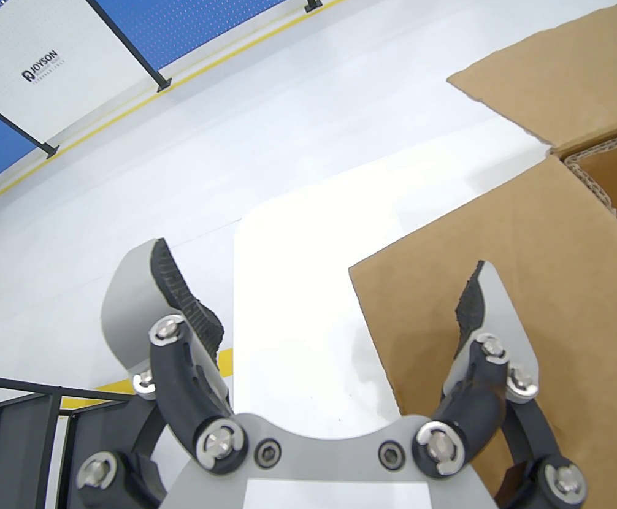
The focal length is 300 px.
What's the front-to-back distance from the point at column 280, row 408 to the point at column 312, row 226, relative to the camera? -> 8.8 cm
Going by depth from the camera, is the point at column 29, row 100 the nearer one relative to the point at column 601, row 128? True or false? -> false
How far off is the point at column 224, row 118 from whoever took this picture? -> 192.1 cm
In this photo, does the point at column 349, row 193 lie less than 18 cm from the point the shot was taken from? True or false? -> false
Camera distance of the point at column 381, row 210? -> 34.1 cm
